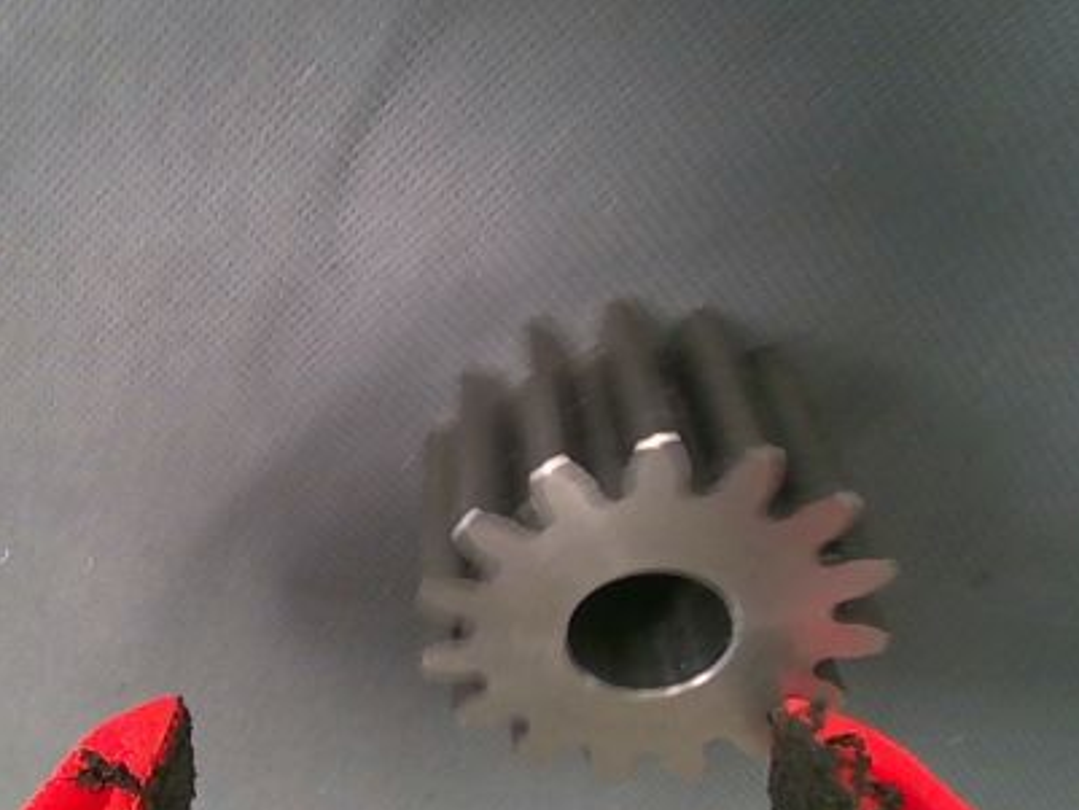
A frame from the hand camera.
In the real world, how wide is the small dark grey metal gear in cm?
3.5 cm

Quick one: depth of the small dark grey metal gear in cm?
8.0 cm

